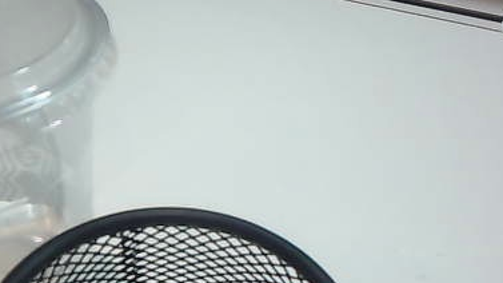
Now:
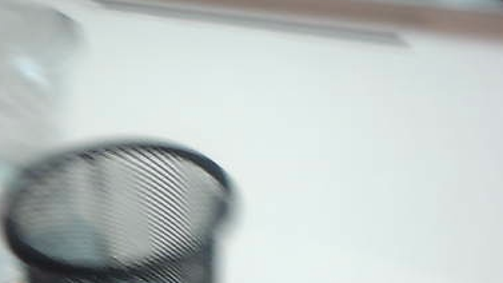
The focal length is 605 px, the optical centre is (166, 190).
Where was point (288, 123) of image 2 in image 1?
[363, 127]
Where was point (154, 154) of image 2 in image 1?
[221, 234]
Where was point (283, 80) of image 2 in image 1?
[352, 65]
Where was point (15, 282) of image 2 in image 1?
out of view
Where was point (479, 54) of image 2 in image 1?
out of view
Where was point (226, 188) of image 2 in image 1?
out of view
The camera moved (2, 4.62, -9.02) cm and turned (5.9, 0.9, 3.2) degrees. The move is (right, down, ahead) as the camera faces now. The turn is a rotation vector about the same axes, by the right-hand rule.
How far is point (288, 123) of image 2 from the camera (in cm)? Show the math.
Same point in image 1: (363, 127)
Lens distortion: small
Without the rotation = (363, 127) rotated by (-5.9, -0.9, -3.2) degrees = (349, 179)
Parallax in x = 349 - 288 = 61 px
Pixels from centre = 349 - 166 = 183 px
Depth = (focal length * move right - pixels from centre * move ahead) / parallax = (605 * 2 - 183 * (-9.02)) / 61 = (1210 - (-1650.66)) / 61 = 2860.66 / 61 = 46.9 cm
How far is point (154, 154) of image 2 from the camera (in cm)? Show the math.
Same point in image 1: (221, 234)
Lens distortion: small
Without the rotation = (221, 234) rotated by (-5.9, -0.9, -3.2) degrees = (216, 294)
Parallax in y = 294 - 154 = 140 px
Pixels from centre = 294 - 190 = 104 px
Depth = (focal length * move down - pixels from centre * move ahead) / parallax = (605 * 4.62 - 104 * (-9.02)) / 140 = (2795.1 - (-938.08)) / 140 = 3733.18 / 140 = 26.7 cm
